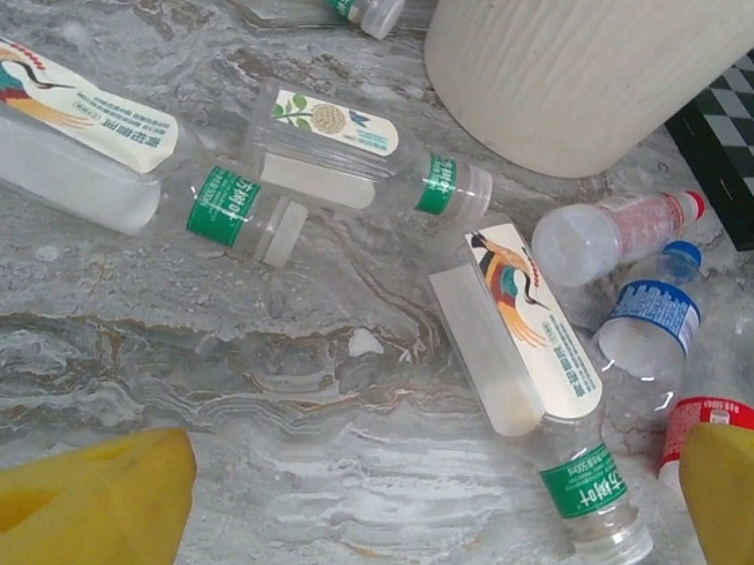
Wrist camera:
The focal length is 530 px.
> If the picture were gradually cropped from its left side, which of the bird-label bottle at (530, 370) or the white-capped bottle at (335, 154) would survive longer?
the bird-label bottle
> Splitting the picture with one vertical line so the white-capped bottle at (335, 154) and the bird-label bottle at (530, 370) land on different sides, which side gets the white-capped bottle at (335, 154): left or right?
left
